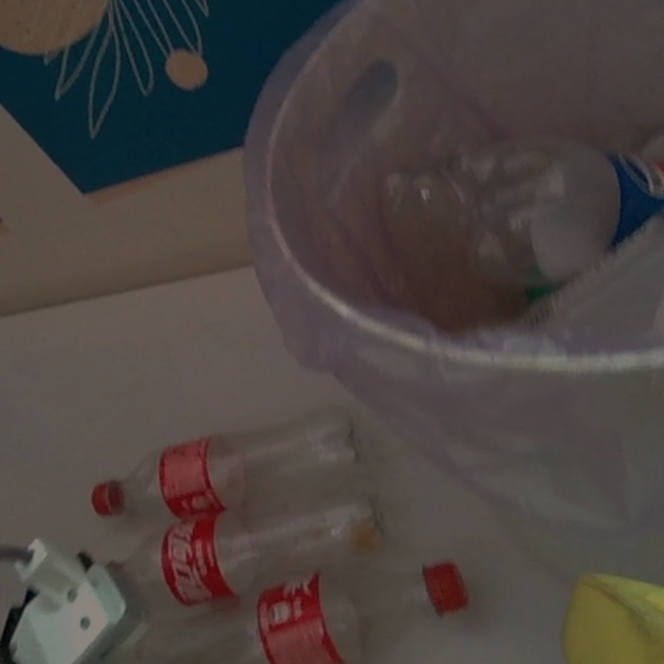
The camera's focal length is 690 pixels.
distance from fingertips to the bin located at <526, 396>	122 millimetres
